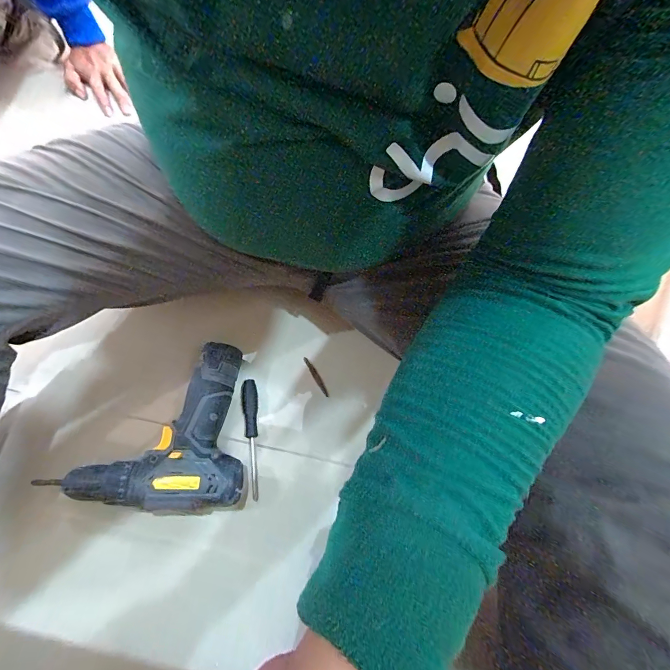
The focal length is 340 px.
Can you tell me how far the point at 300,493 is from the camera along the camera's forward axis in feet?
1.34

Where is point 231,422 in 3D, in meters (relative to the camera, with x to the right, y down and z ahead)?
(-0.133, 0.112, 0.438)

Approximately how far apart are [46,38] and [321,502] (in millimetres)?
1032

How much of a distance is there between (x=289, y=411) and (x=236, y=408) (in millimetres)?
70

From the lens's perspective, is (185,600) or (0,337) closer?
(0,337)

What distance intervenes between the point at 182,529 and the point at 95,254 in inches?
12.57

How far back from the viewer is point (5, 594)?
35.0 centimetres

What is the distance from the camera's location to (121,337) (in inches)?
18.60

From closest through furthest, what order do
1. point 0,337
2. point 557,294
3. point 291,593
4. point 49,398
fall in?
point 557,294, point 0,337, point 291,593, point 49,398

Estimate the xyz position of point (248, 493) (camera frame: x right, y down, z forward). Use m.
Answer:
(-0.102, 0.187, 0.401)

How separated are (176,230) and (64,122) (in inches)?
22.78

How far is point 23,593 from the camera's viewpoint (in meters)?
0.35

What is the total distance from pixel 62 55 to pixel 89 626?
931 millimetres

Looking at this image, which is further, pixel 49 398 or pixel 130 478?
pixel 49 398

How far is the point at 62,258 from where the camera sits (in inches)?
12.40

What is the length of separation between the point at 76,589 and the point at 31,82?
33.67 inches

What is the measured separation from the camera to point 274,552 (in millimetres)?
380

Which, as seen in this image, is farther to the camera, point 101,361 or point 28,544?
point 101,361

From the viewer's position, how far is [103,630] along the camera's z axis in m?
0.35

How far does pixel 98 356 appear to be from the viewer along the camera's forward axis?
1.514 feet

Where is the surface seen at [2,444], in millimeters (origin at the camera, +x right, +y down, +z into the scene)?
(-402, 132, 412)

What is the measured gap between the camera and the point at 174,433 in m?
0.39

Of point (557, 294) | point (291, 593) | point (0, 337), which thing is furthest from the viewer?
point (291, 593)
